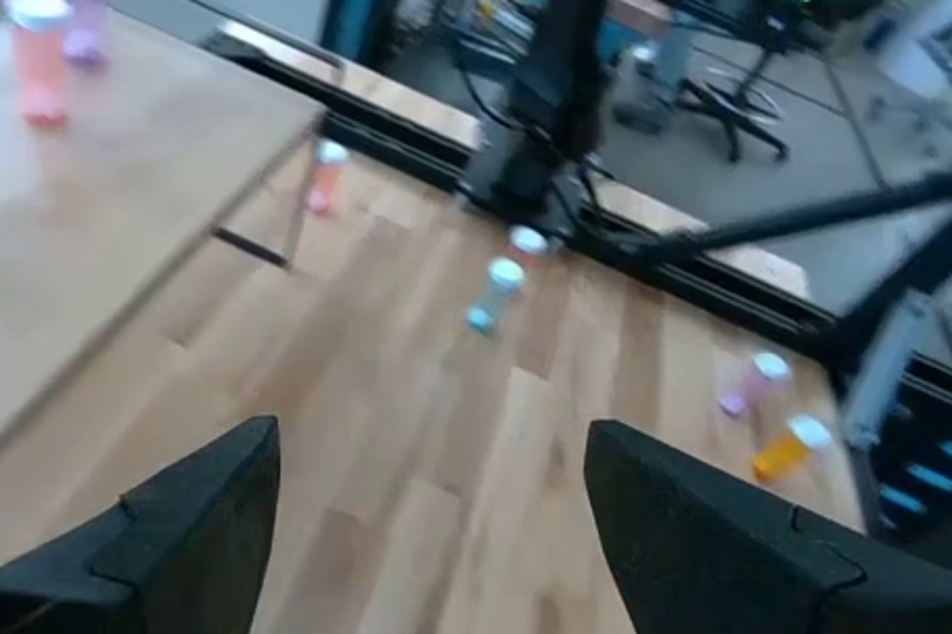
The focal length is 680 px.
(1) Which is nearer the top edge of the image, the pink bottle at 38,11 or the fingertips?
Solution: The pink bottle at 38,11.
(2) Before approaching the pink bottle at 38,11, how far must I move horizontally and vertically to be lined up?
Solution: 18.2 centimetres left / 9.2 centimetres up.
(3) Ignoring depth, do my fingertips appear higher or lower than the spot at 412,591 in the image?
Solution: Higher.
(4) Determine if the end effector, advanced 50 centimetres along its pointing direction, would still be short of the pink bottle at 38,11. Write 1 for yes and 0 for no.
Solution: 0
